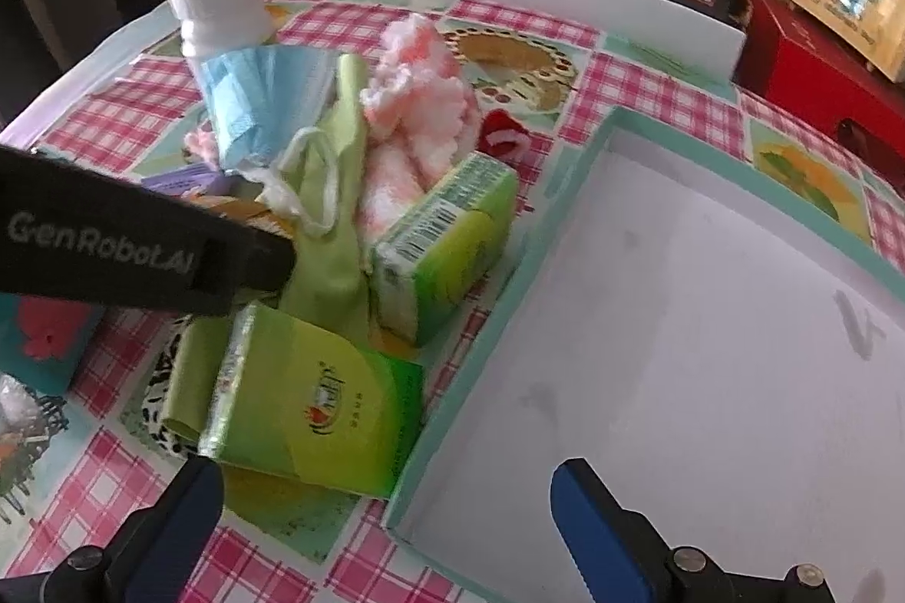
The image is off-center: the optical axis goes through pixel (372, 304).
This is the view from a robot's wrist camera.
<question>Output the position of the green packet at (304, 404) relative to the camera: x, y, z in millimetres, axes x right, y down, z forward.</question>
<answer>(-22, 20, 128)</answer>
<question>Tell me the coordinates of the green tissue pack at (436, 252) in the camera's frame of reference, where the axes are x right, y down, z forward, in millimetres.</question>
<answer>(17, -25, 146)</answer>
